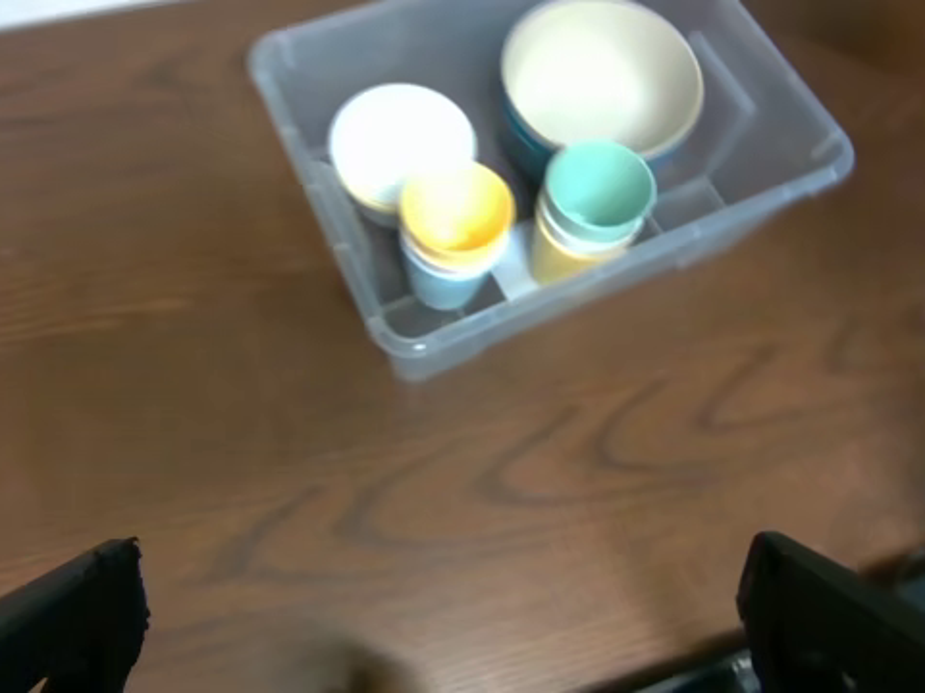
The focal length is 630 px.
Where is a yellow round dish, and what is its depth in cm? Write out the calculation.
Position in the image: (457, 203)
Edge pixels: (404, 232), (512, 204)
Apparent span = sqrt((512 - 404)**2 + (232 - 204)**2) = 112 px
Actual span ~ 7.9 cm
Depth = focal length * actual span / apparent span = 630 * 7.9 / 112 = 44.4 cm
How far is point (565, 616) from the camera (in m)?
0.468
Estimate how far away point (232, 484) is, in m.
0.492
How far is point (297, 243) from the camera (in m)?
0.568
